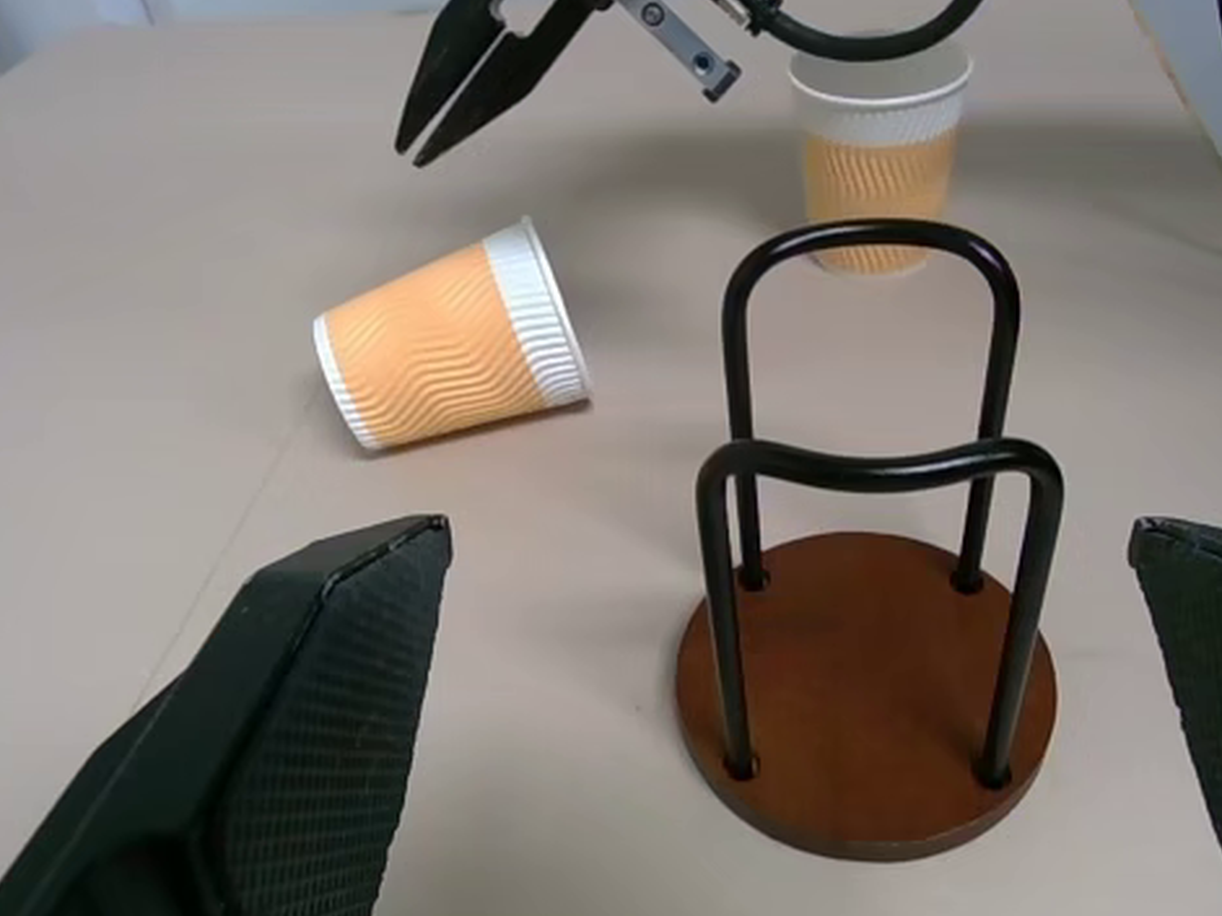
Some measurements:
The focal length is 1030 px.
**Give the position of the paper cup in the camera frame (x right, y down, z forward), in centimetres.**
(-7.0, -4.2, 34.4)

